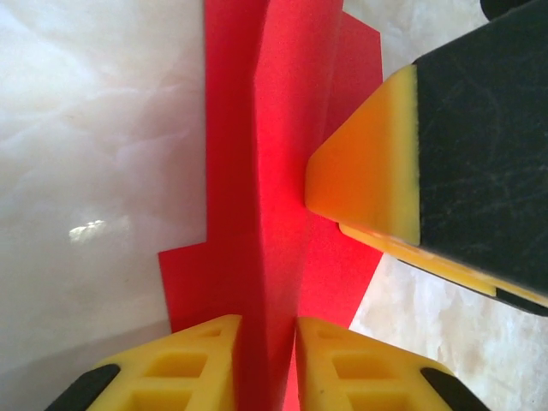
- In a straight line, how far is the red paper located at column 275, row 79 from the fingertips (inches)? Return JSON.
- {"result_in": 2.8}
